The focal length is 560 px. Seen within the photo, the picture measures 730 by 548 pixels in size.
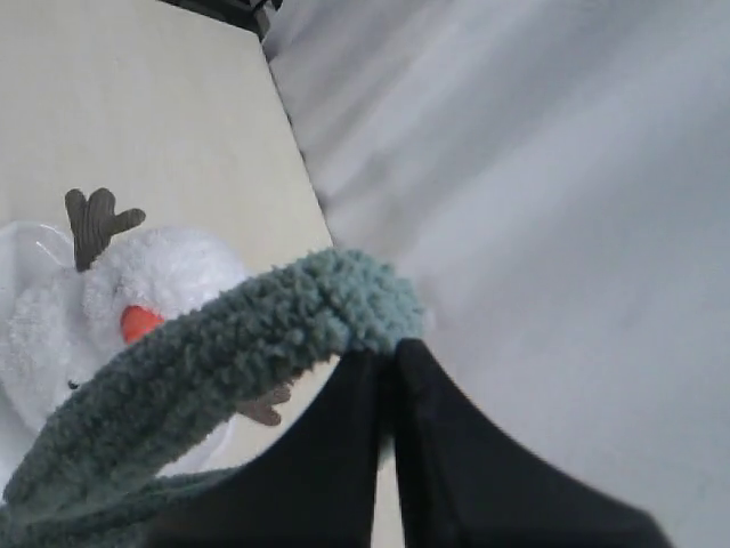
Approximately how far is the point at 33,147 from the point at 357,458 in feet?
1.88

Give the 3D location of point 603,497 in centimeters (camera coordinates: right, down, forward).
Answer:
(2.6, 2.6, 6.0)

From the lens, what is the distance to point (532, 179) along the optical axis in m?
0.55

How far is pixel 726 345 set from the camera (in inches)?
17.27

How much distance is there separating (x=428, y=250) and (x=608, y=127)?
0.757ft

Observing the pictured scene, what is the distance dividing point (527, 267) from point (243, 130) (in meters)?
0.41

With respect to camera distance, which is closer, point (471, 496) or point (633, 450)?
point (471, 496)

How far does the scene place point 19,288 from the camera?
46.3 centimetres

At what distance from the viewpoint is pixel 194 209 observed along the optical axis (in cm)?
62.7

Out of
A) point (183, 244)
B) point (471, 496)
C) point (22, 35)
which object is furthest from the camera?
point (22, 35)

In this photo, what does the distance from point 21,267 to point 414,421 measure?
487mm

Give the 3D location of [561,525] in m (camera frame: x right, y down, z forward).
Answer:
(0.018, 0.025, 0.053)

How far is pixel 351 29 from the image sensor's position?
71.7 centimetres

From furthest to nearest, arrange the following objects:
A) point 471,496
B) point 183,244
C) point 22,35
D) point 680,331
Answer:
point 22,35 > point 680,331 > point 183,244 > point 471,496

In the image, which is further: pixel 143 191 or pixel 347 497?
pixel 143 191

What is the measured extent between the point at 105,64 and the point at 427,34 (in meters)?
0.37

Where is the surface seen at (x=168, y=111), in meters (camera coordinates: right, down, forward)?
(-0.233, -0.167, 0.675)

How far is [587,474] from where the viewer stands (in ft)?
1.70

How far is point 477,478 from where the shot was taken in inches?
2.57

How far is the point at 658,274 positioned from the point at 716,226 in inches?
2.26

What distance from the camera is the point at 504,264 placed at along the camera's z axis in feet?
1.90

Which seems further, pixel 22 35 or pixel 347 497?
pixel 22 35

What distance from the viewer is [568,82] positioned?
0.53m
